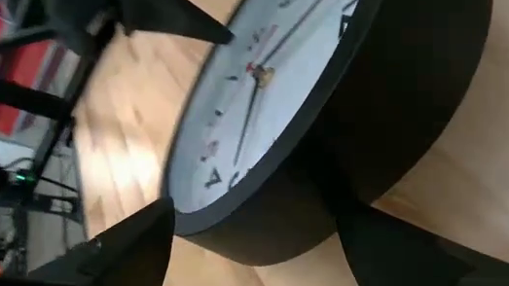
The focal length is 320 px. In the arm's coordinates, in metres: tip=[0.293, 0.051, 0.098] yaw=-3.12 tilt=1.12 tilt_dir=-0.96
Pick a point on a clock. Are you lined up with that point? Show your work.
Clock: at (324, 98)
Where the gripper would land if lowered straight down: (259, 210)
Offset right in the picture ≈ 0.038 m
Offset up in the picture ≈ 0.019 m
Picture right, in the arm's axes = (cos(yaw), sin(yaw)) = (cos(-3.12), sin(-3.12)) = (-1.000, -0.022)
Picture up, in the arm's axes = (-sin(yaw), cos(yaw)) = (0.022, -1.000)
Move = offset right × picture right + offset up × picture up = 0.038 × (-1.000, -0.022) + 0.019 × (0.022, -1.000) = (-0.038, -0.020) m
Goal = tip + move = (0.293, 0.051) + (-0.038, -0.020) = (0.255, 0.031) m
Distance to move = √((-0.038)² + (-0.020)²) = 0.043 m
Lined up (within 0.02 m)? 0.043 ≥ 0.02, so no
